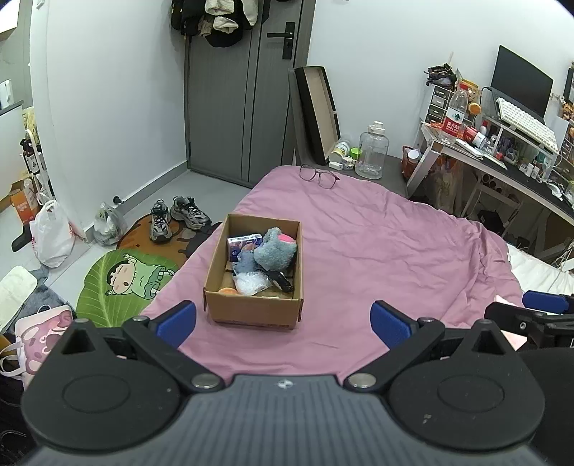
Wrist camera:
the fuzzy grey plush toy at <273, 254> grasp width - 6.2 centimetres
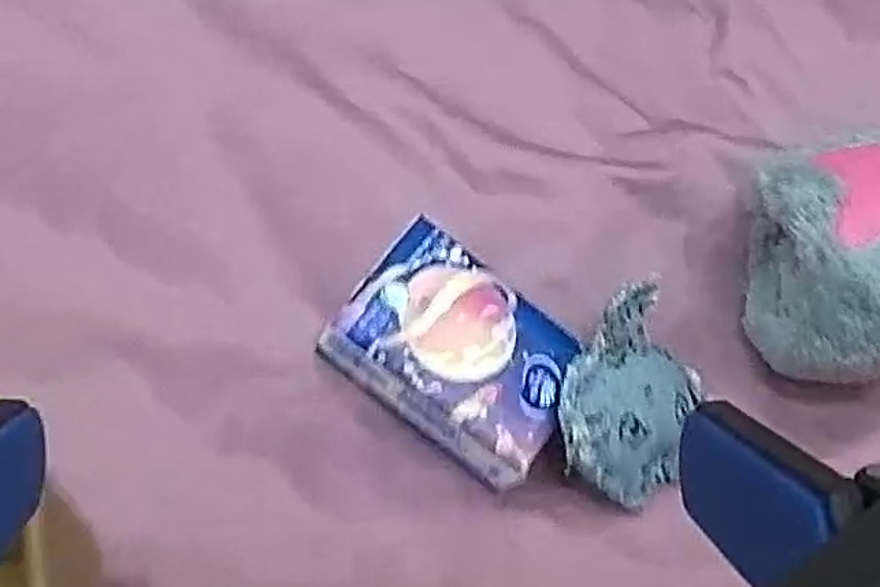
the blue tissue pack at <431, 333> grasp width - 7.2 centimetres
